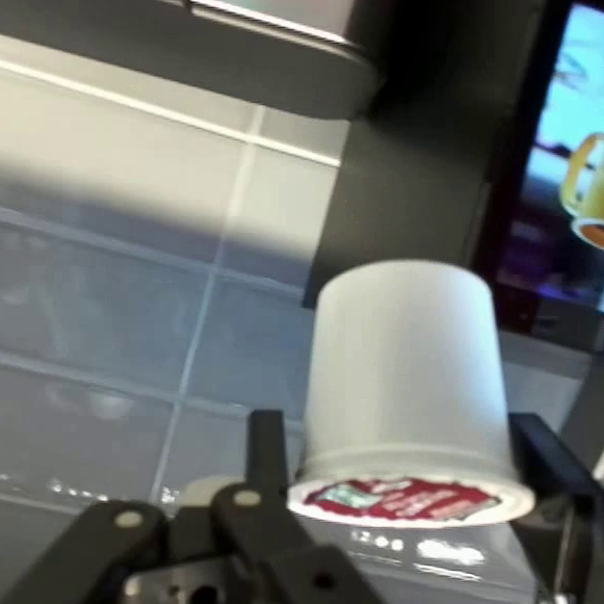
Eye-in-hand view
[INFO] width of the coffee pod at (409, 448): 4 cm
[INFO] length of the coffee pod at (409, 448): 6 cm
